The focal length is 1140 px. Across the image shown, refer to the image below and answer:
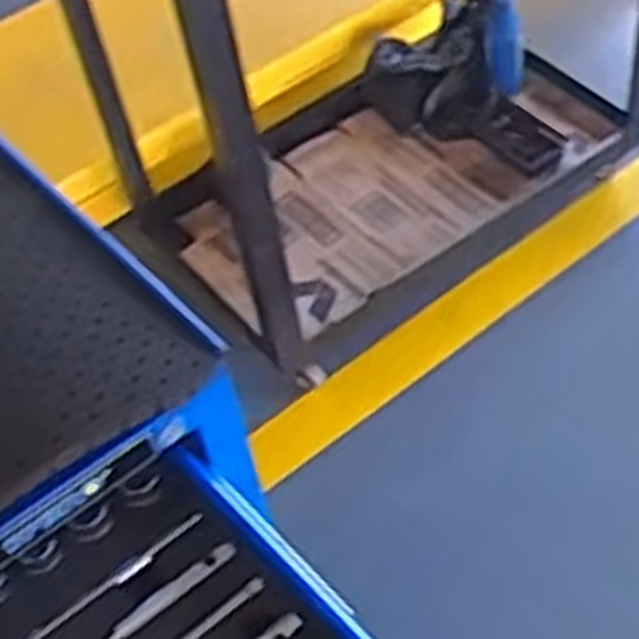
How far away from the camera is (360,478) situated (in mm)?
1802

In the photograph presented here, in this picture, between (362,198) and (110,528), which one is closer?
(110,528)

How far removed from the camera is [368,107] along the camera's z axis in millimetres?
2305

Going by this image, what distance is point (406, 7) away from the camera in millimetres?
2463

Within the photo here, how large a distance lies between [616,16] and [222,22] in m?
1.553

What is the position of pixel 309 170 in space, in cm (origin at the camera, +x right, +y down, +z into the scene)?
(-1.6, -28.7, 225.1)

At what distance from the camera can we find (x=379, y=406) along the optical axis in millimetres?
1906

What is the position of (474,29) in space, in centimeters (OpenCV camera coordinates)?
(32.1, -59.5, 237.6)

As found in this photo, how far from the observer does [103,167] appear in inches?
86.94

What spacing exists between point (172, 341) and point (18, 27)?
1.945 m

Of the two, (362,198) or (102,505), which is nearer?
(102,505)

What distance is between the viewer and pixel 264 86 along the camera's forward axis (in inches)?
91.07

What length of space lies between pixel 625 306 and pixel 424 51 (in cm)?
75.0

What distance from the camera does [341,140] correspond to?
2283 mm

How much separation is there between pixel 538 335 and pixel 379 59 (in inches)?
28.85

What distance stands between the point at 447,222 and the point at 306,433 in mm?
492

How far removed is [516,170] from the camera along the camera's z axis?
217.9 centimetres

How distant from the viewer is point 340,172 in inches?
86.78

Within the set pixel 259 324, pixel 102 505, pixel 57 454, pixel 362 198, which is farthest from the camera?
pixel 362 198

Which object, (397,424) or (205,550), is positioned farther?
(397,424)

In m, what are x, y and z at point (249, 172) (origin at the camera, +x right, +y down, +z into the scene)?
(-0.094, -0.201, 1.603)

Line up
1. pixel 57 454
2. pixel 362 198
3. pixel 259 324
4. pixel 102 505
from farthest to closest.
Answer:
pixel 362 198 > pixel 259 324 > pixel 102 505 > pixel 57 454

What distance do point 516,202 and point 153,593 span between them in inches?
60.58
